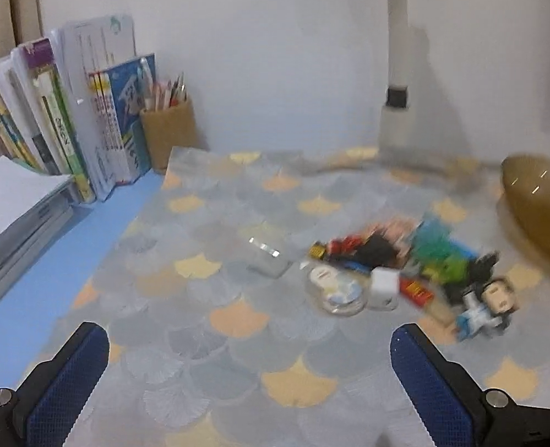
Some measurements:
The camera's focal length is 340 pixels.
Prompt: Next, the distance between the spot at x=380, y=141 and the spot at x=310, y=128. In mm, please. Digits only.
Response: 139

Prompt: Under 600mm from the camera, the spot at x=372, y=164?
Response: Yes

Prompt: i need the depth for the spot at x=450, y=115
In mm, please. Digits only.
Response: 517

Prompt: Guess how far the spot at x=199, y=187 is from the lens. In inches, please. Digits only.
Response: 20.4

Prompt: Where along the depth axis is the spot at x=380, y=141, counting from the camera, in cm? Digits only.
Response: 50.0

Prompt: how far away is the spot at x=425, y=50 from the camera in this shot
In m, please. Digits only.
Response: 0.467

